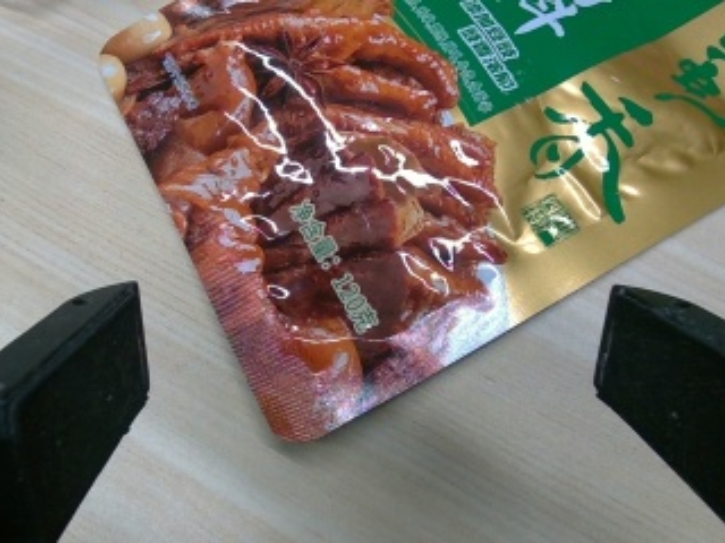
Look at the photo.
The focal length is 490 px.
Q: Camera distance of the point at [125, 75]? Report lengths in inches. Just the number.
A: 7
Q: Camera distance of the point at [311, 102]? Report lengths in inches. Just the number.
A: 6
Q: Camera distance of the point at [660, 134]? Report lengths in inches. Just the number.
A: 6
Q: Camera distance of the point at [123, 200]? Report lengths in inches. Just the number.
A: 6
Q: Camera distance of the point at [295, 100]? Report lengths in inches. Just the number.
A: 6
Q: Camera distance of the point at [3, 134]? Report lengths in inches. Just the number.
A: 6
